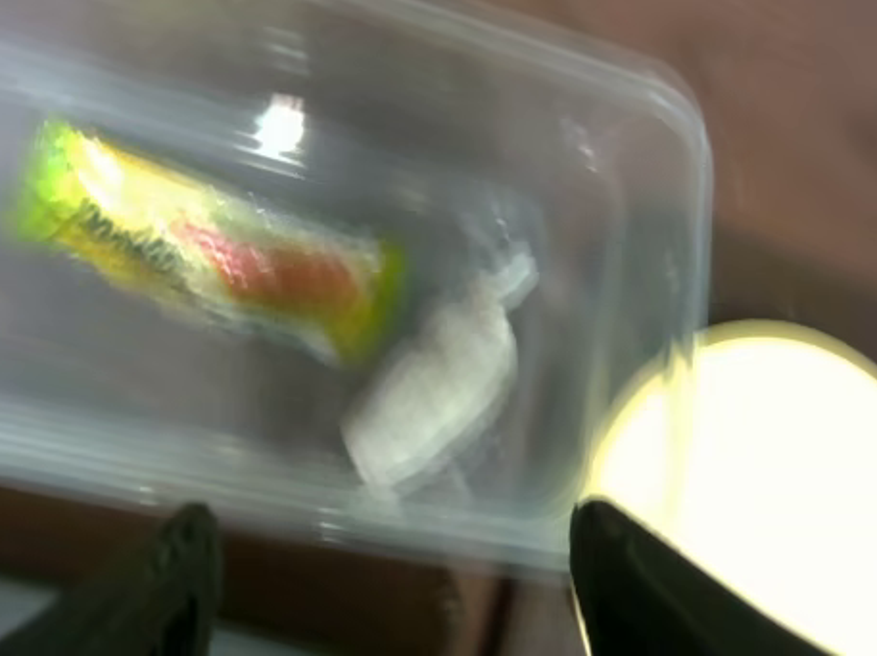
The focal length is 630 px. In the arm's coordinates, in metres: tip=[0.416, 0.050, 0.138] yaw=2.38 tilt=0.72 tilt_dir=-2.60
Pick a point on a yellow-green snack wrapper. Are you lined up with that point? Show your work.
Yellow-green snack wrapper: pixel (238, 263)
Where the gripper would land if lowered vertically: (300, 489)
Error right in the image ~ -0.028 m
Error up in the image ~ 0.083 m
Image right, in the arm's axes = (cos(yaw), sin(yaw)) = (cos(2.38), sin(2.38)) = (-0.724, 0.690)
Image up, in the arm's axes = (-sin(yaw), cos(yaw)) = (-0.690, -0.724)
Move = error right * image right + error up * image up = -0.028 * (-0.724, 0.690) + 0.083 * (-0.690, -0.724) = (-0.037, -0.079) m
Target = tip + move = (0.416, 0.050) + (-0.037, -0.079) = (0.379, -0.029) m
Distance to move = sqrt((-0.037)**2 + (-0.079)**2) = 0.087 m
Lined up (within 0.02 m)? 0.087 >= 0.02, so no
